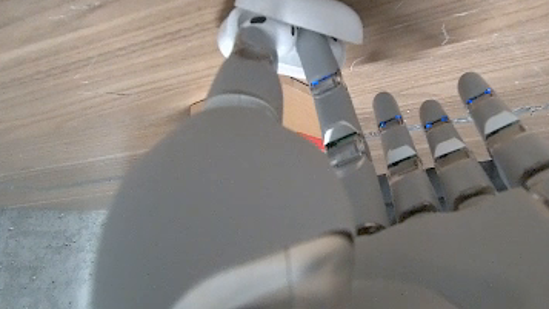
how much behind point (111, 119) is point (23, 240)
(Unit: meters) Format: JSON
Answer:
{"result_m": 0.48}
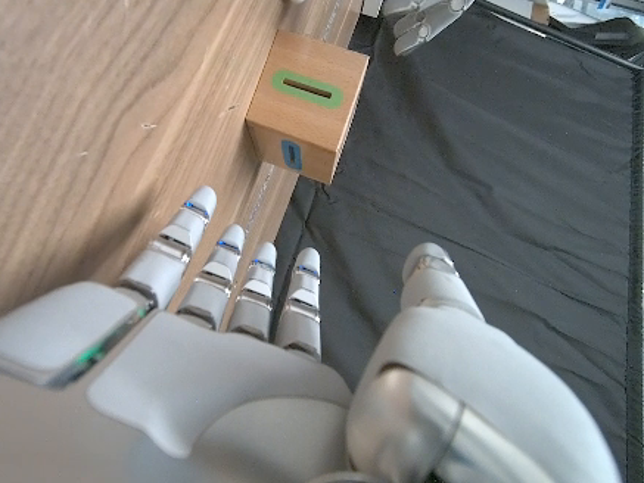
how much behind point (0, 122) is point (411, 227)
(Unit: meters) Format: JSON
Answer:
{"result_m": 0.70}
